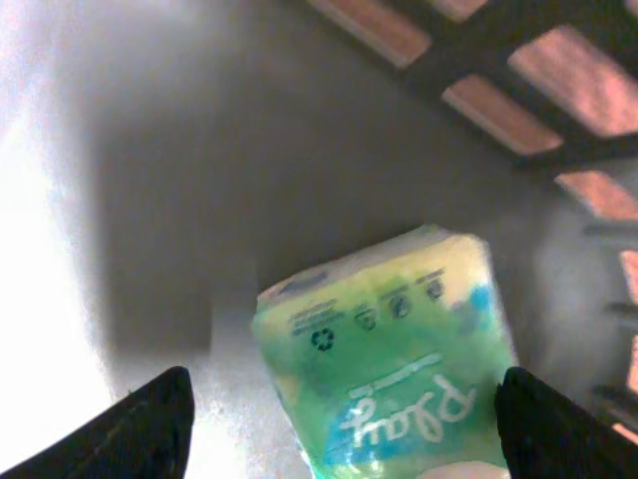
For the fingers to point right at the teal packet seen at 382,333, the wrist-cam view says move up.
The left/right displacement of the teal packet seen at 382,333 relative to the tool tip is 1 cm right.
